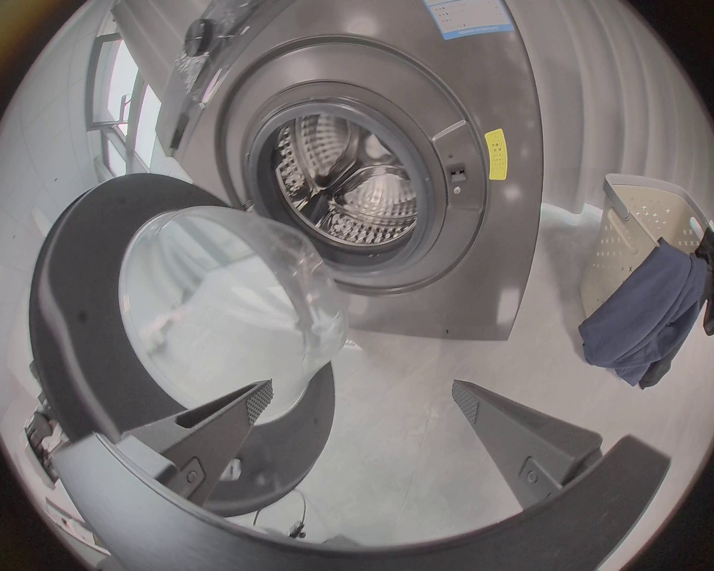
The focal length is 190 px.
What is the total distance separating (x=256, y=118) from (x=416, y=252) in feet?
1.04

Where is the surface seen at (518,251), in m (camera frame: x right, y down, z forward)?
(0.232, -0.048, 0.227)

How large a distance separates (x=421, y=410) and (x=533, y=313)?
0.42 metres

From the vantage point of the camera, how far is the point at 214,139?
23.2cm

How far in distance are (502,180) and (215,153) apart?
1.441ft

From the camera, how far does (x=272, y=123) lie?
0.656ft

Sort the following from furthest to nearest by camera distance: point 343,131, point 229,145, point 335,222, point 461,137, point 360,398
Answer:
1. point 335,222
2. point 360,398
3. point 343,131
4. point 229,145
5. point 461,137

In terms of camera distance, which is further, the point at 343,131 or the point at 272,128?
the point at 343,131

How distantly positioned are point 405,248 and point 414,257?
2.4cm

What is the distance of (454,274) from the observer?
312mm

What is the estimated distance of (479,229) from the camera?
231 millimetres

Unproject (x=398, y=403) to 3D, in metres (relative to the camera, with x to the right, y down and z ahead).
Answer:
(0.114, 0.328, 0.480)

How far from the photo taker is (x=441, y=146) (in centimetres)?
17.4

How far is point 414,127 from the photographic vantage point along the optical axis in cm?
16.8

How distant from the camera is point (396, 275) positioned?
379 millimetres

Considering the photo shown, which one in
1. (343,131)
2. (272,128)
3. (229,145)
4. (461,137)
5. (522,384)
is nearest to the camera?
(461,137)

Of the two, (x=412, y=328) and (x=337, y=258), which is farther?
(x=412, y=328)

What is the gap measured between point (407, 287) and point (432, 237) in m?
0.14

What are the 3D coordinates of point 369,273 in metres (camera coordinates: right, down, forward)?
(0.025, -0.025, 0.399)

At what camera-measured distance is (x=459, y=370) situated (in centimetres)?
45.9

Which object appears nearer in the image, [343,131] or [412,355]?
[343,131]

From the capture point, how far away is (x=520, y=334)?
0.43 meters

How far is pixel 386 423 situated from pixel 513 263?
19.12 inches
